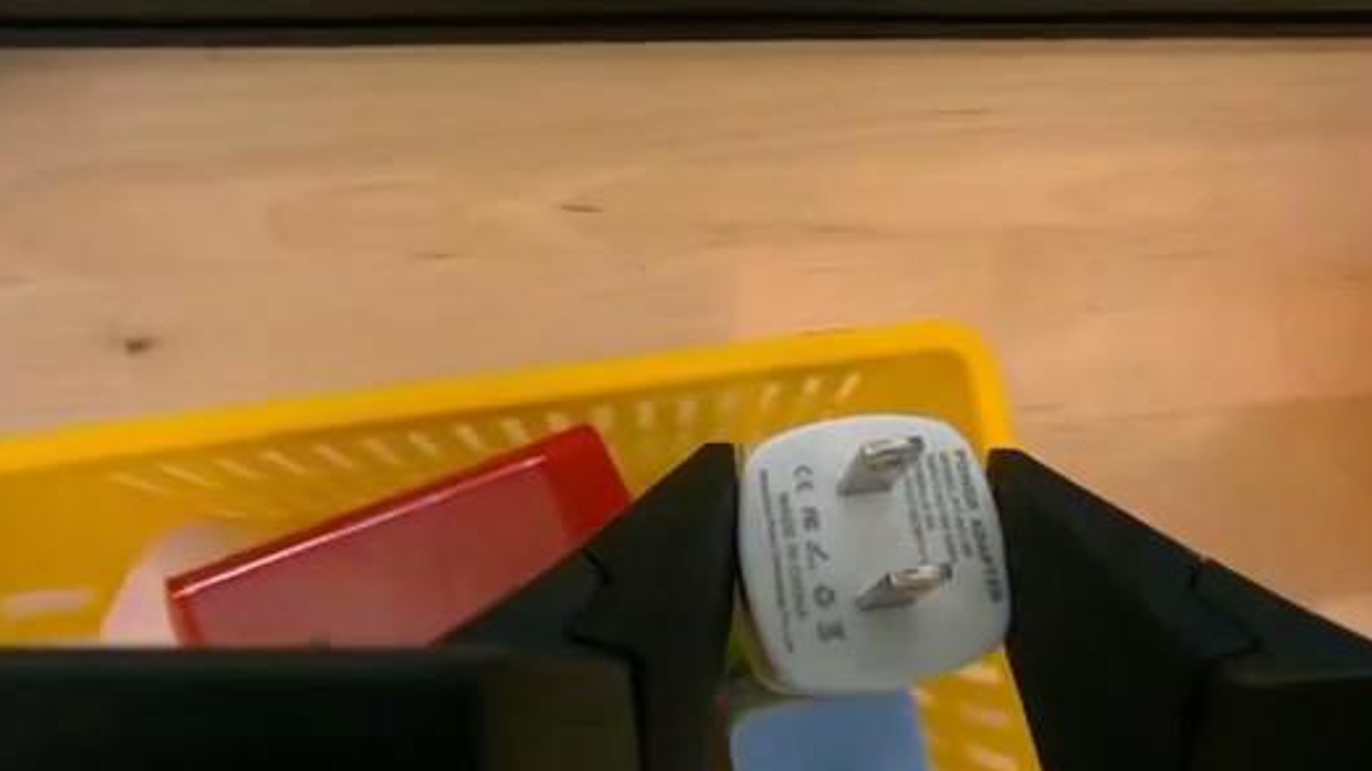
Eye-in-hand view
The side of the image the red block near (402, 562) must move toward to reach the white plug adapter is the right.
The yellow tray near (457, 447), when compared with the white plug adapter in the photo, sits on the left.
